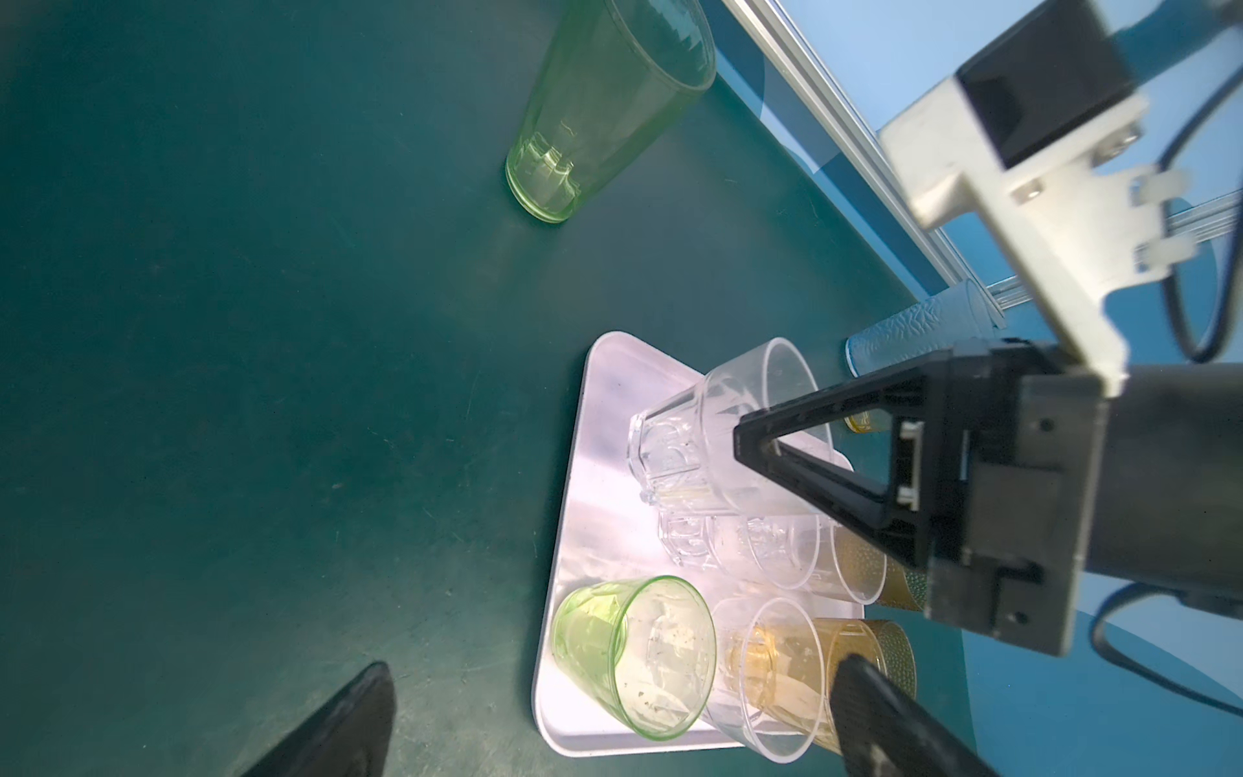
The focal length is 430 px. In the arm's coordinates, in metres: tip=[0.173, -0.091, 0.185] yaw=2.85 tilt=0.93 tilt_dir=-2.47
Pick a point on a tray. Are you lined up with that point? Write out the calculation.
Tray: pixel (606, 532)
Going straight down, the gripper lands at: (415, 588)
Offset right in the image: about 0.122 m
Offset up in the image: about 0.026 m
Image right, in the arm's axes = (cos(yaw), sin(yaw)) = (cos(2.85), sin(2.85)) = (-0.958, 0.287)
Image up, in the arm's axes = (-sin(yaw), cos(yaw)) = (-0.287, -0.958)
Move = offset right * image right + offset up * image up = 0.122 * (-0.958, 0.287) + 0.026 * (-0.287, -0.958) = (-0.124, 0.010) m
Goal = tip + move = (0.173, -0.091) + (-0.124, 0.010) = (0.049, -0.081) m
Distance to move = sqrt((-0.124)^2 + 0.010^2) = 0.124 m
Lined up (within 0.02 m)? 0.124 >= 0.02, so no
